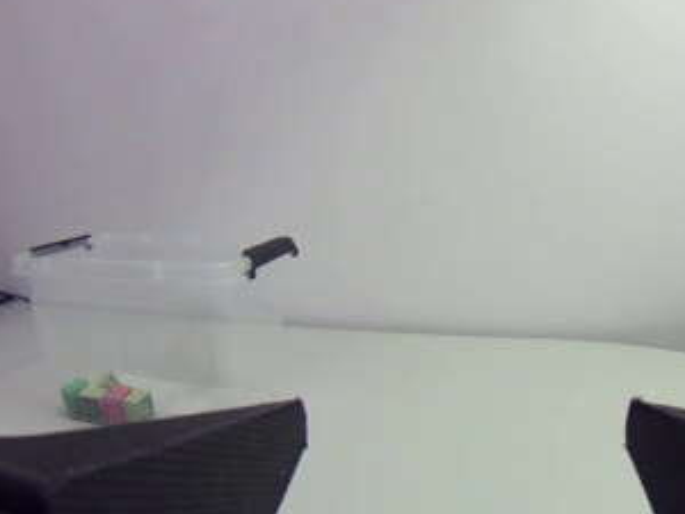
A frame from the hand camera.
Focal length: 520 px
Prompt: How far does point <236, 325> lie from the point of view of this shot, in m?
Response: Its depth is about 0.447 meters.

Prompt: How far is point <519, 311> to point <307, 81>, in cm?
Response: It comes to 49.7 centimeters.

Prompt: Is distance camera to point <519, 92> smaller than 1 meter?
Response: Yes.

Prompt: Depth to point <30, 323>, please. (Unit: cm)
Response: I'd say 86.6 centimeters.

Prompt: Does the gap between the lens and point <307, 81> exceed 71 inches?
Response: No.

